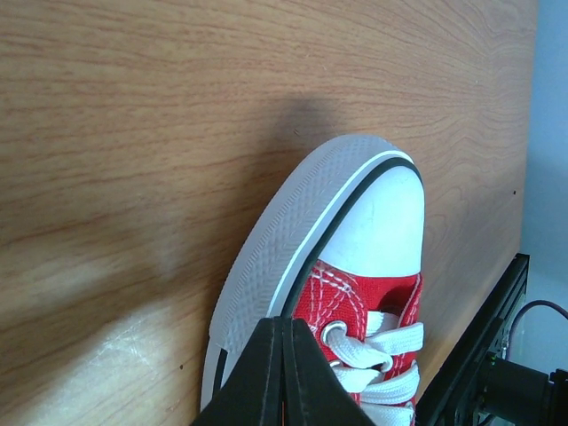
1. Compute the depth of the spot at pixel (509, 236) in camera coordinates. Roughly is fine.
19 inches
2. i need the depth for the shoe seen at (373, 222)
Roughly is fine.
4 inches
3. Please tell me the depth of the spot at pixel (394, 325) as seen from the camera. Roughly is fine.
5 inches
4. If I'm looking through this camera, how far away is the spot at pixel (514, 121)? Roughly is fine.
17 inches
5. Can you tell me whether the spot at pixel (28, 223) or the spot at pixel (521, 222) is closer to the camera?
the spot at pixel (28, 223)
6. From where this photo was taken, how far away is the spot at pixel (60, 49)? Roughly is fine.
3 inches
